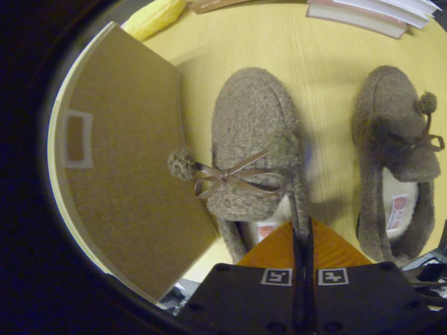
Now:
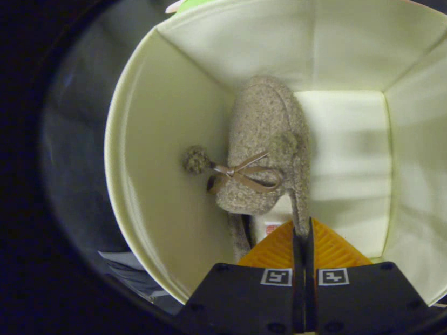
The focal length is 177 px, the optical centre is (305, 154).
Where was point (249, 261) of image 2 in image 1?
on the gripper
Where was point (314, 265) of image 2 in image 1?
on the gripper
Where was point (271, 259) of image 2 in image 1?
on the gripper
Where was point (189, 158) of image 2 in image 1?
moved
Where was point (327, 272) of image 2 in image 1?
on the gripper
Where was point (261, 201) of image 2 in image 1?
moved
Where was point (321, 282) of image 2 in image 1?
on the gripper
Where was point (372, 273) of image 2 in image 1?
on the gripper
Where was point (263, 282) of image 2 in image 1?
on the gripper
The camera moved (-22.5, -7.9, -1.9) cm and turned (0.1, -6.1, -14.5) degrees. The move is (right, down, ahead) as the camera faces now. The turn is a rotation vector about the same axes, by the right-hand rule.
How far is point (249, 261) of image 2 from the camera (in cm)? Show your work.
In image 1: it moves with the camera, so can't triangulate
Estimated depth ≈ 7.7 cm
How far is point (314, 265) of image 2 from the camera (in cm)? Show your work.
In image 1: it moves with the camera, so can't triangulate
Estimated depth ≈ 7.6 cm
